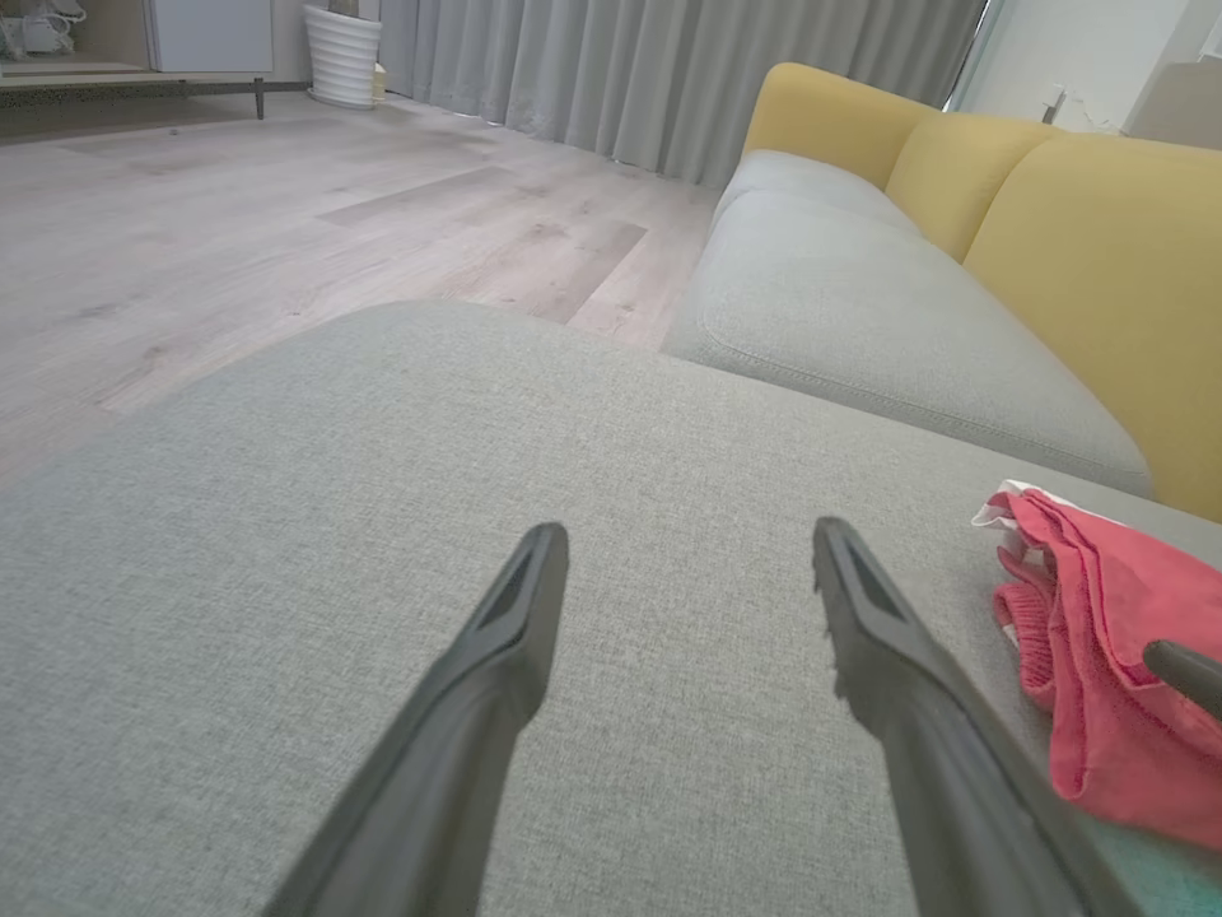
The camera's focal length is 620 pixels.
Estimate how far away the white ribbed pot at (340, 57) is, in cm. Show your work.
True size ~ 27.7 cm
Edge pixels: (310, 54), (375, 61)
Size in the image = sqrt((375 - 310)**2 + (61 - 54)**2) = 65 px
Depth = focal length * true size / size in the image = 620 * 27.7 / 65 = 264.2 cm
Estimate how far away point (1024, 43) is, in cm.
240.5
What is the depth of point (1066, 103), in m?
1.923
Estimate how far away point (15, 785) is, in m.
0.155
